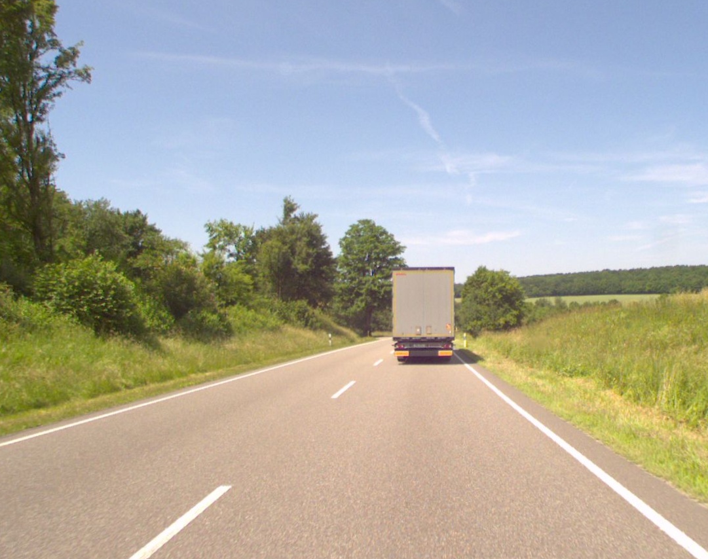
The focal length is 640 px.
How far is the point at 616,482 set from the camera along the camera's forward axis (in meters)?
5.79

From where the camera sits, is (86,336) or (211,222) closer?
(86,336)

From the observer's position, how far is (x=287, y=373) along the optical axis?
21.7m

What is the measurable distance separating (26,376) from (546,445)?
11562mm

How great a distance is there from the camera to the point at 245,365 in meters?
25.4

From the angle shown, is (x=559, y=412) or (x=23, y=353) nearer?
(x=559, y=412)

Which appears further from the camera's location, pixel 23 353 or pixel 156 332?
pixel 156 332

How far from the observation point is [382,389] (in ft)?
50.9

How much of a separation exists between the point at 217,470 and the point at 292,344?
35187 millimetres

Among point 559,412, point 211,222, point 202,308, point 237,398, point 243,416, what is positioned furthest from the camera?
point 211,222

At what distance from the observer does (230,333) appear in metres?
38.0

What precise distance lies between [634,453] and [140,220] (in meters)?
82.0

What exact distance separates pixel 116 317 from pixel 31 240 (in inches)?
435

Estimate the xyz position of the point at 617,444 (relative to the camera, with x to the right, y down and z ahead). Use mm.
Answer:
(3233, 1991, 7362)

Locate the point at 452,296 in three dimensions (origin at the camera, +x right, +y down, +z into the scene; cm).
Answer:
(400, 69, 2487)

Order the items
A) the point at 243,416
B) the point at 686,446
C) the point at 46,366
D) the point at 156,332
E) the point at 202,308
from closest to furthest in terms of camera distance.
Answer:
the point at 686,446
the point at 243,416
the point at 46,366
the point at 156,332
the point at 202,308

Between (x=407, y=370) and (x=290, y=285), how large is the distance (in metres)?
46.1

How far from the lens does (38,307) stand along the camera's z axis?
21.6 metres

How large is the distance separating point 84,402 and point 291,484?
8355 millimetres

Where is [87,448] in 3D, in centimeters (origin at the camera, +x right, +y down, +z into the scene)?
(-342, 218, 844)

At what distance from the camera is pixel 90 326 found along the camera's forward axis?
2370 centimetres

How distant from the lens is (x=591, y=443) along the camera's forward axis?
7762 mm

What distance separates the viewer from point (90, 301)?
23.8 m
